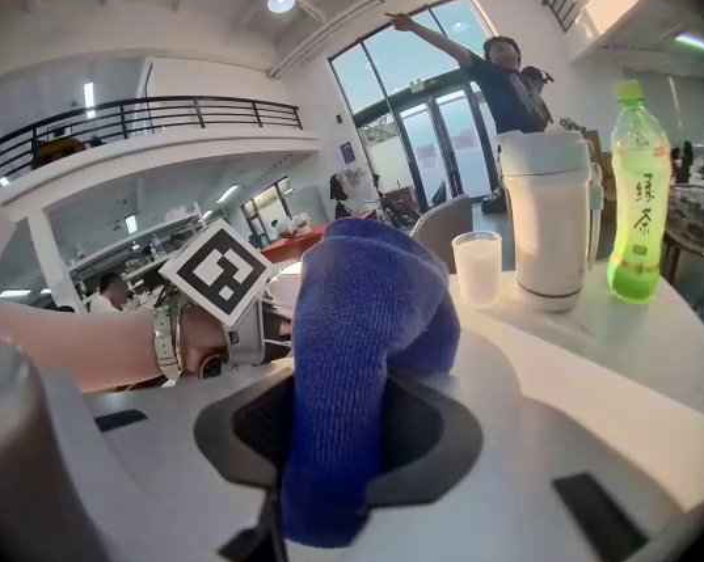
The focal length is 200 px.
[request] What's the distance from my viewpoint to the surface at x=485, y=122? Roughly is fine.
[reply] Around 2.6 m
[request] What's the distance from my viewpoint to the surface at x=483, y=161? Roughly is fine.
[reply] Around 3.0 m
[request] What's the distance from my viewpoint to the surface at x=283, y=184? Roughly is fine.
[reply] Around 5.2 m
